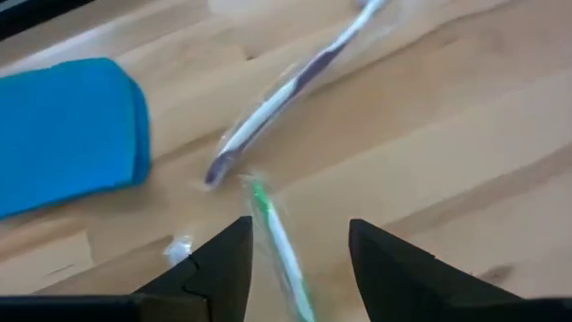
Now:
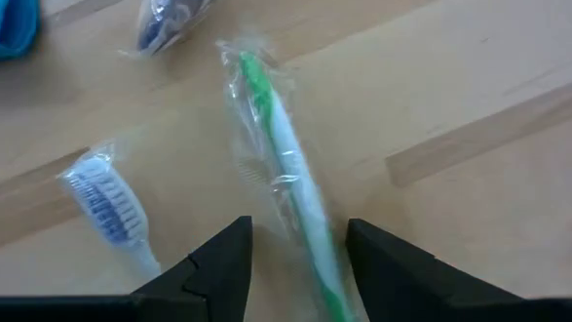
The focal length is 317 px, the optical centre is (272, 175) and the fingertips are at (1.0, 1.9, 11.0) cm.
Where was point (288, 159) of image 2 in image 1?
[278, 243]
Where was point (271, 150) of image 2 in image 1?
[268, 237]
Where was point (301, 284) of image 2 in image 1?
[286, 315]
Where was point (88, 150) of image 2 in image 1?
[173, 238]
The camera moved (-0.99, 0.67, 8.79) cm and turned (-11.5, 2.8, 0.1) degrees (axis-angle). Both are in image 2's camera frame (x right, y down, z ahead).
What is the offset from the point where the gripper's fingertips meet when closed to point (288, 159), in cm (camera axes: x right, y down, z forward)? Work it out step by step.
In image 1: (278, 243)
Lens distortion: small
With the camera's turn undone = (278, 243) rotated by (11.5, -2.8, -0.1) degrees = (263, 178)
Disparity in x = 263 − 288 = -25 px
Pixels from centre = 263 − 272 = -9 px
Depth = (focal length × move right − pixels from centre × move ahead) ÷ disparity = (317 × (-0.99) − (-9) × 8.79) ÷ (-25) = (-313.83 − (-79.11)) ÷ (-25) = -234.72 ÷ (-25) = 9.4 cm
Right of the camera = (x − centre x) × depth ÷ focal length = (288 − 272) × 9.4 ÷ 317 = 0.5 cm
Down from the camera = (y − centre y) × depth ÷ focal length = (159 − 175) × 9.4 ÷ 317 = -0.5 cm
Offset = (right, down, depth) − fingertips = (0.5, -0.5, 9.4) − (1.0, 1.9, 11.0) = (-0.5, -2.4, -1.6) cm
If I closed now, would that point be between the fingertips? no
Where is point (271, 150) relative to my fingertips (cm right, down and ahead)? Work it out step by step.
In image 1: (268, 237)
Lens distortion: small
With the camera's turn undone = (268, 237) rotated by (11.5, -2.8, -0.1) degrees = (253, 173)
Disparity in y = 173 − 150 = 23 px
Pixels from centre = 173 − 175 = -2 px
Depth = (focal length × move down − pixels from centre × move ahead) ÷ disparity = (317 × 0.67 − (-2) × 8.79) ÷ 23 = (212.39 − (-17.58)) ÷ 23 = 229.97 ÷ 23 = 10.0 cm
Right of the camera = (x − centre x) × depth ÷ focal length = (271 − 272) × 10.0 ÷ 317 = 0.0 cm
Down from the camera = (y − centre y) × depth ÷ focal length = (150 − 175) × 10.0 ÷ 317 = -0.8 cm
Offset = (right, down, depth) − fingertips = (0.0, -0.8, 10.0) − (1.0, 1.9, 11.0) = (-1.0, -2.7, -1.0) cm
If I closed now, would that point be between the fingertips? no
